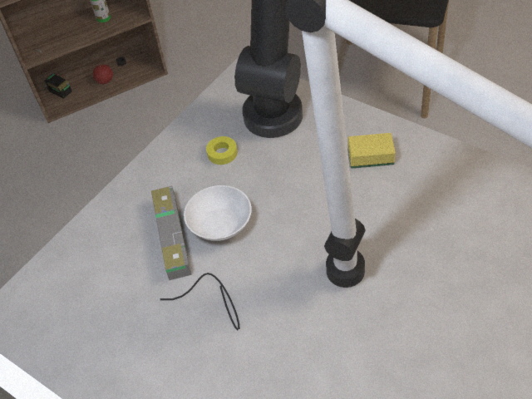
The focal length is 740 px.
Input: For this image, determine the depth of the sponge at pixel column 371, row 150. (Unit: feet)
Output: Around 4.8 ft.
Input: Work out how far the sponge at pixel column 371, row 150 is from the bowl at pixel column 218, row 213. (Unit: feet)
Output: It's about 1.1 ft.
Input: How far is the box at pixel column 170, row 233 from me, looking through this camera in feet?
Output: It's 4.5 ft away.
Input: Is the spot at column 510, row 117 farther from the camera than the spot at column 166, row 188, or is it the other way around?
Output: The spot at column 166, row 188 is further away.
